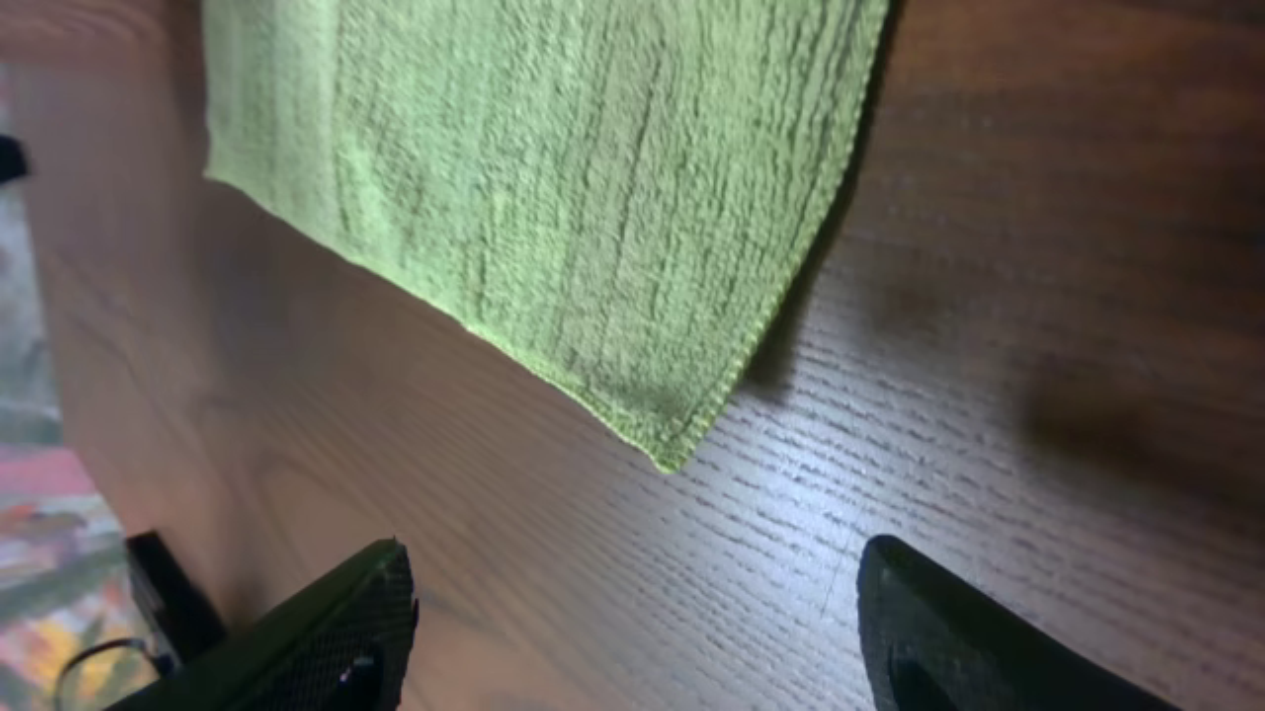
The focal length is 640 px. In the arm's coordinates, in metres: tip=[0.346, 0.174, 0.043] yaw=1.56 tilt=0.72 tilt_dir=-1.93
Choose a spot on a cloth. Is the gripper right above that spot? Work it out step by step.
Cloth: at (564, 158)
Spot straight below the gripper: (792, 476)
Error right in the picture ≈ -0.063 m
Error up in the picture ≈ 0.068 m
Picture right, in the arm's axes = (cos(yaw), sin(yaw)) = (cos(1.56), sin(1.56)) = (0.011, 1.000)
Picture up, in the arm's axes = (-sin(yaw), cos(yaw)) = (-1.000, 0.011)
Move = error right × picture right + error up × picture up = -0.063 × (0.011, 1.000) + 0.068 × (-1.000, 0.011) = (-0.069, -0.062) m
Target = tip + move = (0.346, 0.174) + (-0.069, -0.062) = (0.277, 0.112) m
Length of the move = √((-0.069)² + (-0.062)²) = 0.093 m
Lined up (within 0.02 m)? 0.093 ≥ 0.02, so no
